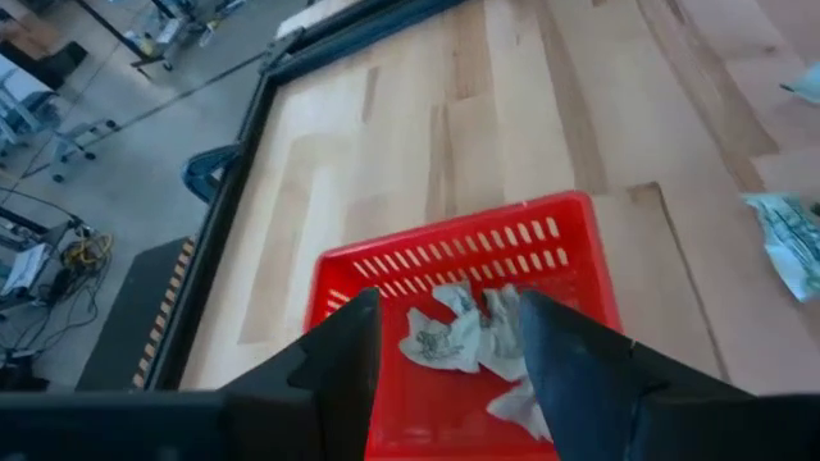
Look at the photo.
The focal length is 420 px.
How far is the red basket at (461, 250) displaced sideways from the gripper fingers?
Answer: 15 millimetres to the right
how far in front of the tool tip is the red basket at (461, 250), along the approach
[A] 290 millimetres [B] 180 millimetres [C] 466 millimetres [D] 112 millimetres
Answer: D
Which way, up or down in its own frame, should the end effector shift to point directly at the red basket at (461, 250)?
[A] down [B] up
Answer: A
